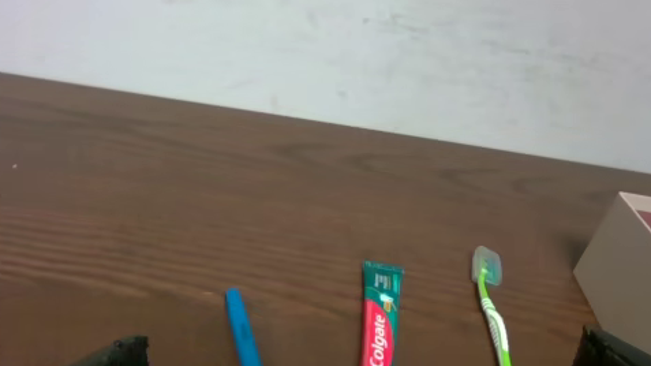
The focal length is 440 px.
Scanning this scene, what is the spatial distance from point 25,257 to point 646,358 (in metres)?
0.375

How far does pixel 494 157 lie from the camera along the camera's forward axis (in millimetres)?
605

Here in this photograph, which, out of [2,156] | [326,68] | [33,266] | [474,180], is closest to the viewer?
[33,266]

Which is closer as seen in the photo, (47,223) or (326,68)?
(47,223)

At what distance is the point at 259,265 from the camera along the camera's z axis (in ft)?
1.172

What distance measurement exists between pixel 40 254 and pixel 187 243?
0.335 ft

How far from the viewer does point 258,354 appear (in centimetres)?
28.5

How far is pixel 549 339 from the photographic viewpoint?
32.8cm

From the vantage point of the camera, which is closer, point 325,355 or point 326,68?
point 325,355

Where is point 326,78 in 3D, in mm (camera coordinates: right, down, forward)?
(3, -136, 584)

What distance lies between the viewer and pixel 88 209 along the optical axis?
0.387 metres

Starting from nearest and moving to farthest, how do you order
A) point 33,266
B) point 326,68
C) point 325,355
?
point 325,355, point 33,266, point 326,68

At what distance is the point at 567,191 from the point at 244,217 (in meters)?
0.407

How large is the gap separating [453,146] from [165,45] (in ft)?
1.313

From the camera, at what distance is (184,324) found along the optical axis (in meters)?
0.298

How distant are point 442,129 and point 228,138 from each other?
29.0cm

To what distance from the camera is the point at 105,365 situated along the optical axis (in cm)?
8.1

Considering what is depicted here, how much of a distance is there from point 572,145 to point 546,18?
19.2 cm

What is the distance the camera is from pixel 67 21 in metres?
0.563

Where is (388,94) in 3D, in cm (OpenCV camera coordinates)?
(8.5, -11.7, 59.3)

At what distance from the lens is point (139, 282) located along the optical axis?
0.325 metres

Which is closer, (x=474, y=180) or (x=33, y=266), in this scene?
(x=33, y=266)

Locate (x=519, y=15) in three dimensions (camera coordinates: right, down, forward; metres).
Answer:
(0.237, -0.205, 0.533)
